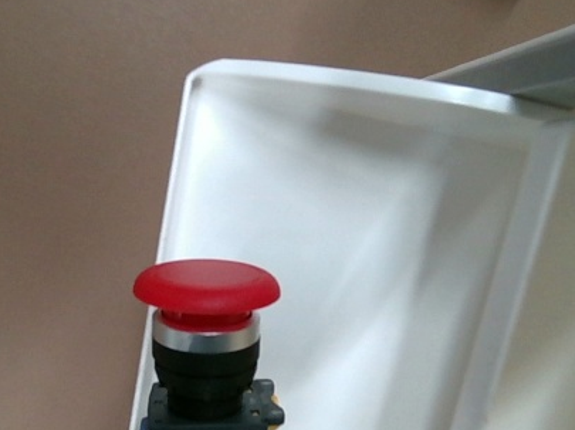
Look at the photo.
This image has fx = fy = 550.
The estimated depth of the red-capped push button from the camera is 0.143 m.
